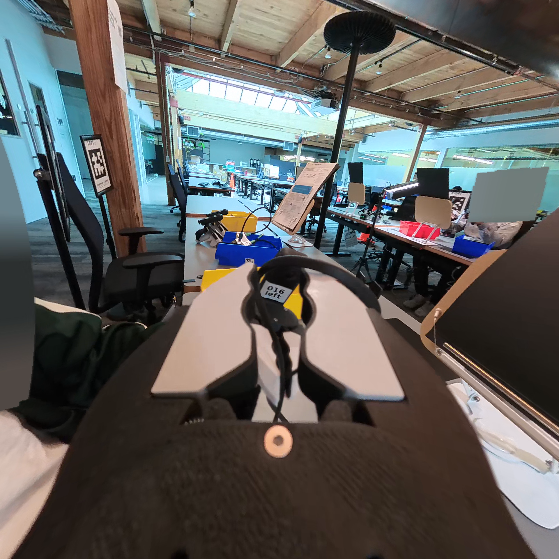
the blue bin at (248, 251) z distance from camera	3ft
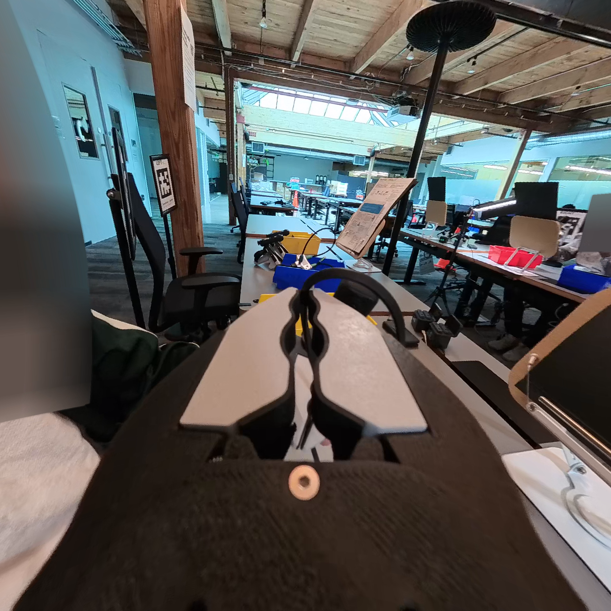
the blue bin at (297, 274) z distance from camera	3ft
